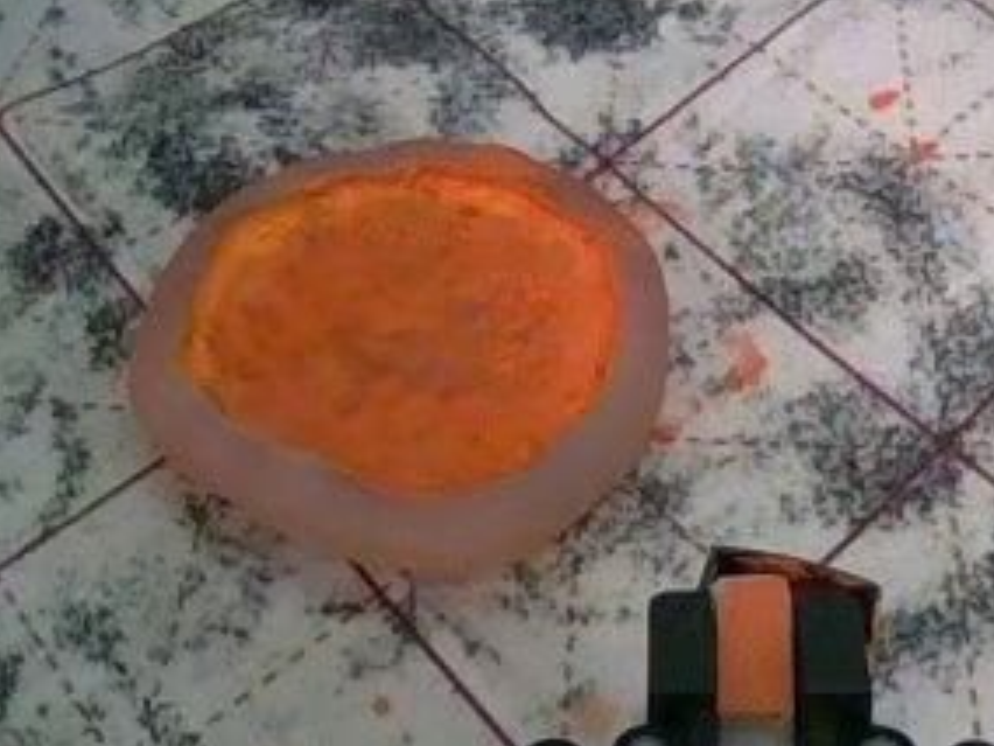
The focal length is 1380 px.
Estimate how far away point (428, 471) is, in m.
0.244
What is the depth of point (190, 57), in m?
0.329
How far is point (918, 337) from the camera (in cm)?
28.5
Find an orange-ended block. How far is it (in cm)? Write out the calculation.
Position in the image: (754, 653)
Endpoints: (752, 576), (752, 723)
Span in the image = 723 − 576 = 147 px
Real span ≈ 1.6 cm
Depth = focal length × real span / span in the image = 1380 × 1.6 / 147 = 15.0 cm
